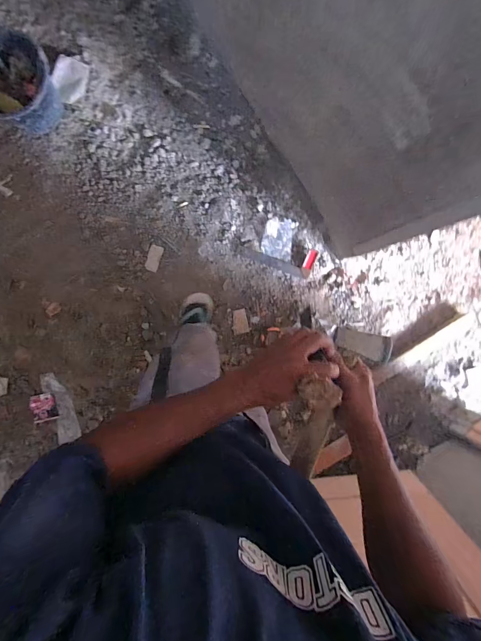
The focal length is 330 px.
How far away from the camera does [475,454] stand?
4.650ft

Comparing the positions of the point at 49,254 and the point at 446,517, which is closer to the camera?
the point at 446,517

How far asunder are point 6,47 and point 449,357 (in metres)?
2.203

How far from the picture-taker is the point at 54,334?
1395 mm

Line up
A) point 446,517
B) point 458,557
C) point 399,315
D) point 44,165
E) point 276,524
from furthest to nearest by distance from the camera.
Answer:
point 399,315, point 44,165, point 446,517, point 458,557, point 276,524

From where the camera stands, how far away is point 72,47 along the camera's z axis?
4.069ft

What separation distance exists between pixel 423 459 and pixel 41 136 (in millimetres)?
2130

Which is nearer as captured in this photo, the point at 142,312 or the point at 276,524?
the point at 276,524

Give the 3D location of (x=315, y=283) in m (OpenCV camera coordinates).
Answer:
(0.328, -0.162, 1.429)

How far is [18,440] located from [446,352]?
199.6cm

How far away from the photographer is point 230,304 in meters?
1.425

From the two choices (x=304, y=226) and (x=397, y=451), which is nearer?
(x=304, y=226)

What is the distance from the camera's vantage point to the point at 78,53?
124.8 centimetres

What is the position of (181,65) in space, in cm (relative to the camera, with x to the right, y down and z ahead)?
(-23.3, -100.7, 127.8)

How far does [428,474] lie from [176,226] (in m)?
1.571

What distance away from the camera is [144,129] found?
4.287 ft

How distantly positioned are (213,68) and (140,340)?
1118 mm

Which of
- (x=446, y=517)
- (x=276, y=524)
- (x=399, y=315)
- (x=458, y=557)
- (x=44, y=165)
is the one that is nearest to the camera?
(x=276, y=524)

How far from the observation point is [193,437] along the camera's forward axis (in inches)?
16.61

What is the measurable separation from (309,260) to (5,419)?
4.674 feet

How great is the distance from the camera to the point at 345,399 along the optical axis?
1.702 feet

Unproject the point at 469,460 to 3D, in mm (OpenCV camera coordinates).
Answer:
(994, 608, 1425)

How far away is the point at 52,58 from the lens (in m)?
1.247
